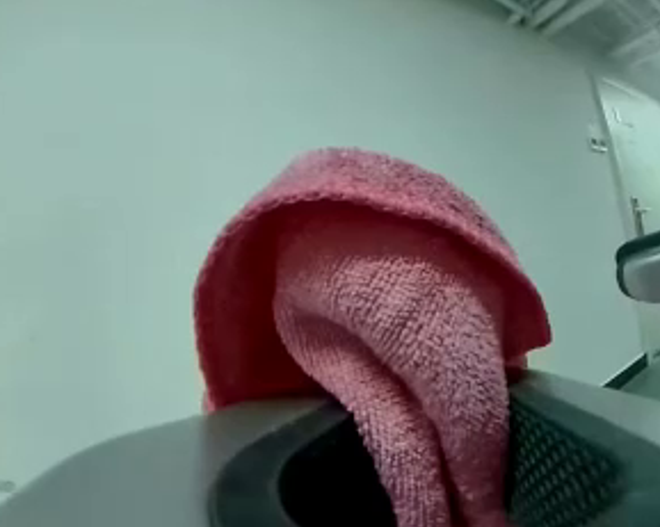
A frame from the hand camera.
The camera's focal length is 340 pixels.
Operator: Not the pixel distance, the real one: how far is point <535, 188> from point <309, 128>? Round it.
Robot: 1.1 m
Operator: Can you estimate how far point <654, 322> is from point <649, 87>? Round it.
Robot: 2.3 m
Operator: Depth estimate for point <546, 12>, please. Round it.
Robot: 1.4 m
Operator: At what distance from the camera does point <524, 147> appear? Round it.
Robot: 1.4 m
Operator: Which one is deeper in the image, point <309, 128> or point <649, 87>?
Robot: point <649, 87>
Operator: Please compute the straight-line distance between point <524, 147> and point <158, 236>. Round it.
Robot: 1.6 m
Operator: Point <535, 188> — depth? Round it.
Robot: 1.4 m
